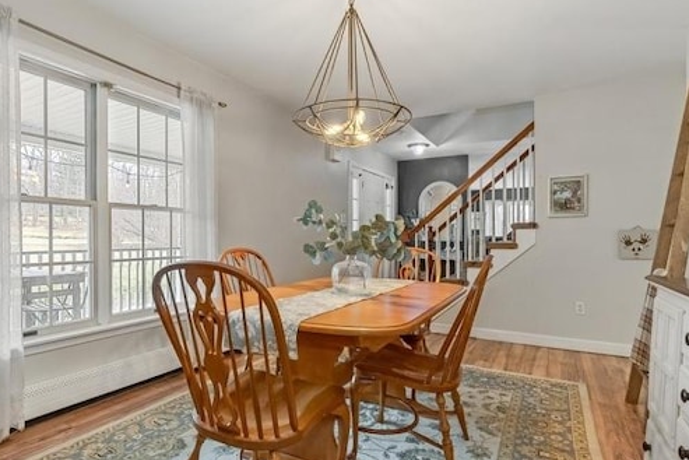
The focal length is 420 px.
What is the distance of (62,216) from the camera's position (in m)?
2.44

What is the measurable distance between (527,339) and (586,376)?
39.0 inches

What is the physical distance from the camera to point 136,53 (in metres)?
2.83

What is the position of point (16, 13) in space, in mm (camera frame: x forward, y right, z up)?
(2107, -1750, 1152)

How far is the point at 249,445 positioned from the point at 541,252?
3.78 meters

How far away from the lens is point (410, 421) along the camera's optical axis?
2.37m

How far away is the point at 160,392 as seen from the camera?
107 inches

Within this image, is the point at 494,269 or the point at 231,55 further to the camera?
the point at 494,269

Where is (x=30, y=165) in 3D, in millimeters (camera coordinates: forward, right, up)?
(2271, -1816, 370)

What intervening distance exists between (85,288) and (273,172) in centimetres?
216

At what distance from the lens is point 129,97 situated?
2869 mm

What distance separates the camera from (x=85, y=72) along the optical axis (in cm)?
250

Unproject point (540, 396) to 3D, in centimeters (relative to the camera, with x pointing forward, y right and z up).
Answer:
(284, 127, -110)

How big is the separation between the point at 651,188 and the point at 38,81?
477 centimetres

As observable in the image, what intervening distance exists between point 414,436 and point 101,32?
10.0 ft

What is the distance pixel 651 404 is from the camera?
1792mm

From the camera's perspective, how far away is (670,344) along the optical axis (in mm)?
1591

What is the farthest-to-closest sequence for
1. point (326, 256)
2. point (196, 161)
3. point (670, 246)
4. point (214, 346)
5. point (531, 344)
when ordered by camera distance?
point (531, 344)
point (196, 161)
point (670, 246)
point (326, 256)
point (214, 346)

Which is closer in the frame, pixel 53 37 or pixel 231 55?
pixel 53 37

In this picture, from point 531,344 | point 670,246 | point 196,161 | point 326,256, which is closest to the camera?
point 326,256

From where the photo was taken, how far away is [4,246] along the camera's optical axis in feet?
6.44

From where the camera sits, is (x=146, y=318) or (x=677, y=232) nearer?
(x=677, y=232)

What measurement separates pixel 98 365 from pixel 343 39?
2.79m
